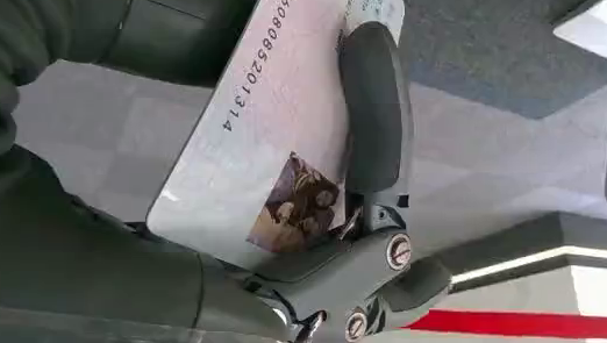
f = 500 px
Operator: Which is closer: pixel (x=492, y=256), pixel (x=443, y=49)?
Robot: pixel (x=443, y=49)
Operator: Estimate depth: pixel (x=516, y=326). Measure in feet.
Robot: 2.5ft
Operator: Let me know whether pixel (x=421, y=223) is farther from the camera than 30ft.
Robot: no
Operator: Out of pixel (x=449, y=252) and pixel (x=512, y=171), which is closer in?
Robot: pixel (x=512, y=171)
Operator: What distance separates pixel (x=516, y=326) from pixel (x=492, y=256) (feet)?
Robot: 10.0ft
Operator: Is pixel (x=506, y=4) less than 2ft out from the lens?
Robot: no
